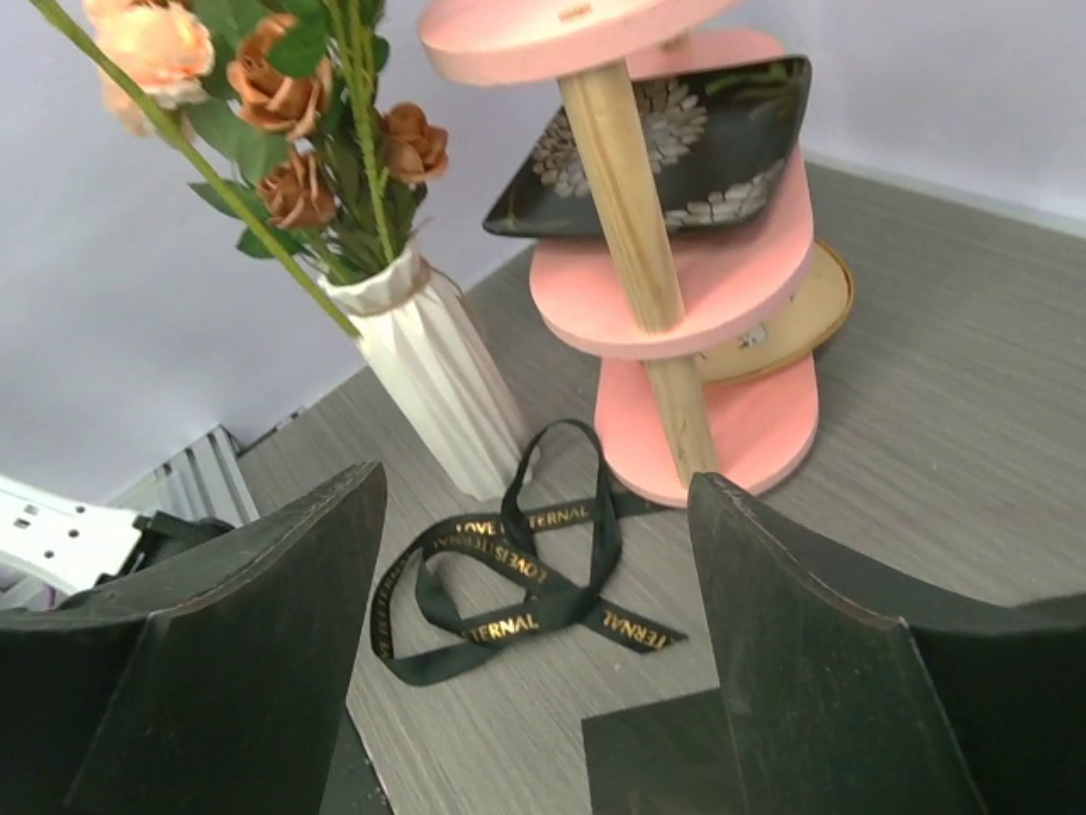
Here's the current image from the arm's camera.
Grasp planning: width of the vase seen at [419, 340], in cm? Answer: Approximately 7.7 centimetres.
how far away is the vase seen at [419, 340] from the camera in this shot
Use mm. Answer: Close to 449 millimetres.
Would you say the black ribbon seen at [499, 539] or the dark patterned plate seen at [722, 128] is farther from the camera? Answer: That would be the black ribbon.
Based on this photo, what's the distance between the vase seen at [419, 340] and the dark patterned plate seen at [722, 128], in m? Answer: It's about 0.253 metres.
